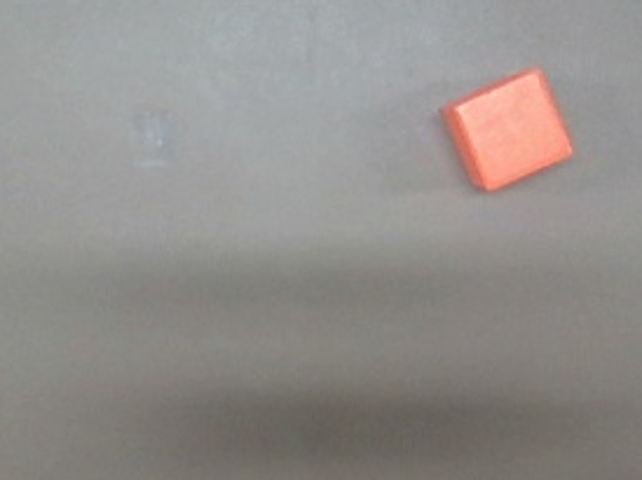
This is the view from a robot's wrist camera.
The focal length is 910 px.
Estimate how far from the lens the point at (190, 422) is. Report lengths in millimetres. 545 mm
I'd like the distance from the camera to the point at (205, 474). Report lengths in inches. 21.6 in
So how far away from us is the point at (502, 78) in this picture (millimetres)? 522 mm
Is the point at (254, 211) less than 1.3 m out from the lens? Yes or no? yes
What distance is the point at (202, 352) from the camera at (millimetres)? 540 mm
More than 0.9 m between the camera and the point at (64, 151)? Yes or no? no
